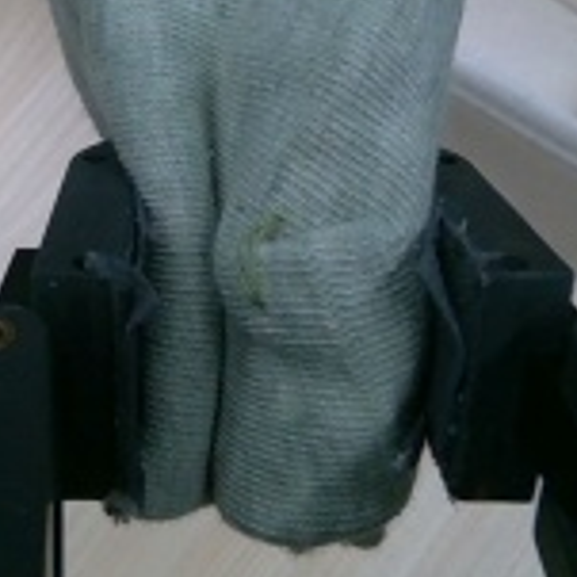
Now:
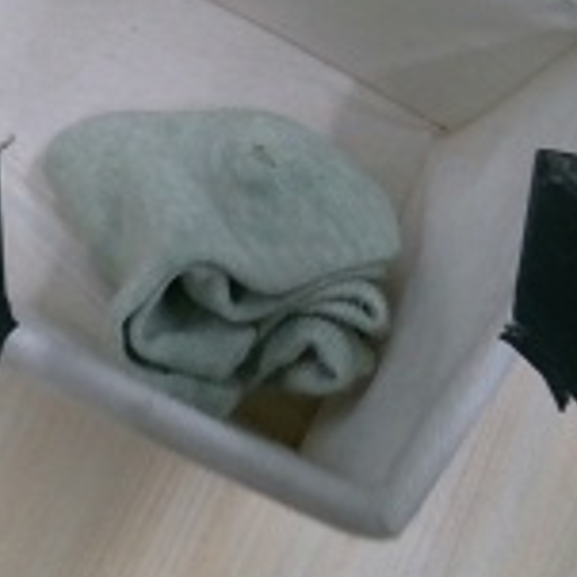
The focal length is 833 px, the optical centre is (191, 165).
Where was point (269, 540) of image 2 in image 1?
hidden
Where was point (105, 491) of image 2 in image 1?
hidden
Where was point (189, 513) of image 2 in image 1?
hidden
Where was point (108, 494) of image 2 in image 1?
hidden
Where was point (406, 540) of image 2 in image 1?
out of view
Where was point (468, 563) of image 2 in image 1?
out of view
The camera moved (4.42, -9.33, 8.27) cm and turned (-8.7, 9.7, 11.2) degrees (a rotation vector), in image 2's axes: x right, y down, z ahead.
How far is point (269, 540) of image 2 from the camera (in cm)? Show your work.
Same point in image 1: hidden, so can't triangulate
Depth ≈ 21.4 cm
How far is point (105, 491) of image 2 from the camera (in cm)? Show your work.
Same point in image 1: hidden, so can't triangulate
Depth ≈ 21.6 cm
